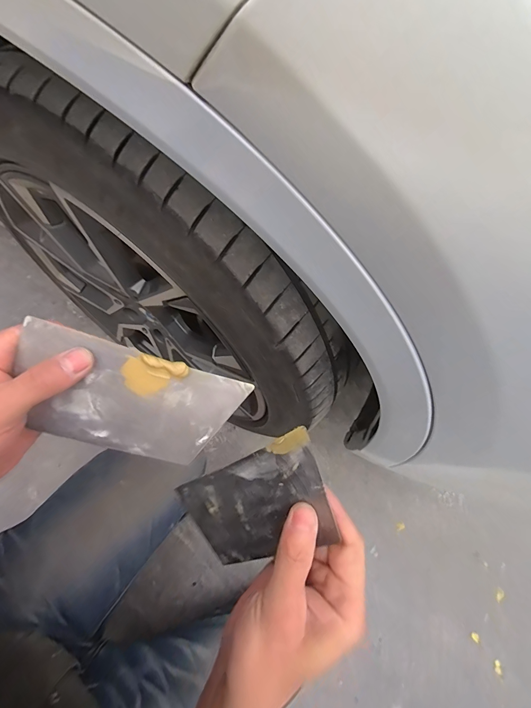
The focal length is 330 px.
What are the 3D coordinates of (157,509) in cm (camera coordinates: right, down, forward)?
(-13.9, 20.0, 42.8)

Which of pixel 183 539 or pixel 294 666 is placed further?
pixel 183 539

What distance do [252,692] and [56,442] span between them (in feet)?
2.424

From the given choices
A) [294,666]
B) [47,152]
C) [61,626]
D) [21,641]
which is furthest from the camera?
[61,626]

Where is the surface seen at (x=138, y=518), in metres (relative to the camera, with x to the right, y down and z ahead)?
(-0.159, 0.205, 0.418)

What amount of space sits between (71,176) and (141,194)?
0.245ft

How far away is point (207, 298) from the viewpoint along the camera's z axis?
1.017ft

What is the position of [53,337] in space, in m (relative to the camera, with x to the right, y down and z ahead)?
(-0.129, -0.010, 0.203)

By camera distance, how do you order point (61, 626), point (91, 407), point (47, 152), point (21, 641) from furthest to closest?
point (61, 626), point (21, 641), point (47, 152), point (91, 407)

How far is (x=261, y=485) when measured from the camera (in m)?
0.222

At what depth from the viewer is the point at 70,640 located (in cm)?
41.2

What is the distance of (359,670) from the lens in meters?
0.632

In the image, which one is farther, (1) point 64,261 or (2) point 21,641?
(1) point 64,261

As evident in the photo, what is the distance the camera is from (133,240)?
1.006 feet

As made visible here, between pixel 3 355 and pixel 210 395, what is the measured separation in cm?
12.4

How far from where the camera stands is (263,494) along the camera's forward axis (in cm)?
22.2

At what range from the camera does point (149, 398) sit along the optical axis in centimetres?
22.4

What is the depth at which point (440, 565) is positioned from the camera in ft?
2.325

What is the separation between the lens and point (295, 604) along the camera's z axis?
185 mm

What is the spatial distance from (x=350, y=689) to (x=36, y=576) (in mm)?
606

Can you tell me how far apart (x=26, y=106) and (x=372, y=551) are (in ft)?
2.845

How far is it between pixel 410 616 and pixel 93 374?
0.803m
